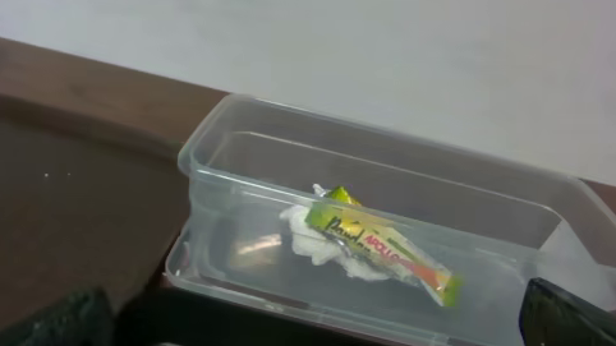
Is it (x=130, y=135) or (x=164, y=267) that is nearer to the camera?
(x=164, y=267)

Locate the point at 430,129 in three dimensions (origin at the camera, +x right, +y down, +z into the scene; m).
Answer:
(0.179, -0.064, 0.609)

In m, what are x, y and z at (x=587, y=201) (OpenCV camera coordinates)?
(0.234, 0.024, 0.345)

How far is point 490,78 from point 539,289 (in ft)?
1.767

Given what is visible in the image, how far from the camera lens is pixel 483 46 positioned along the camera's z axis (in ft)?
1.778

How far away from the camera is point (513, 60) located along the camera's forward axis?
547 mm

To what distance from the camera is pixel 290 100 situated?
61.5cm

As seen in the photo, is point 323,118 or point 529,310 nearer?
point 529,310

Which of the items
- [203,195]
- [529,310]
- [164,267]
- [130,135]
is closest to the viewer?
[529,310]

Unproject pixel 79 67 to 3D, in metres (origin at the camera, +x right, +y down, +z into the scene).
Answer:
(-0.326, -0.152, 0.586)

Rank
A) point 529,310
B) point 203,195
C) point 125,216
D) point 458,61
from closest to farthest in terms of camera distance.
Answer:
1. point 529,310
2. point 203,195
3. point 125,216
4. point 458,61

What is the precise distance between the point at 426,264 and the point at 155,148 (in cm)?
29.9

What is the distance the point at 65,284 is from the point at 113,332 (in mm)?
219

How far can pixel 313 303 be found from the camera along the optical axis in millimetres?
309

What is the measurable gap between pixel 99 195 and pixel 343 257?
0.219 m

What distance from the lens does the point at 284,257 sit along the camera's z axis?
0.328 m

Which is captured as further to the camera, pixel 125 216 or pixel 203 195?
pixel 125 216

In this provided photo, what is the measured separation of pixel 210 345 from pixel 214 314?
0.023 meters

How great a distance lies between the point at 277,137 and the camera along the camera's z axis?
36.7 cm

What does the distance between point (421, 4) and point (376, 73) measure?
105mm

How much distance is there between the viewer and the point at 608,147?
1.929 feet

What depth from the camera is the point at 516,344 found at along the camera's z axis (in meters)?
0.318

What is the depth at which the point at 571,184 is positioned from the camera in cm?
35.4
